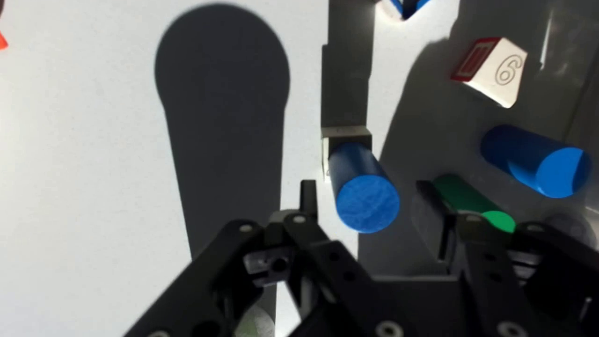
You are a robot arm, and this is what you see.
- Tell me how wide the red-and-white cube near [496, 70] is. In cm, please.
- about 3.4 cm
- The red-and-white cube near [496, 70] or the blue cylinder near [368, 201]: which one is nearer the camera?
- the blue cylinder
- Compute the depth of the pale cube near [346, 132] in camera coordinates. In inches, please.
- about 8.5 in
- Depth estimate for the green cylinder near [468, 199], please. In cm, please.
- about 21.1 cm
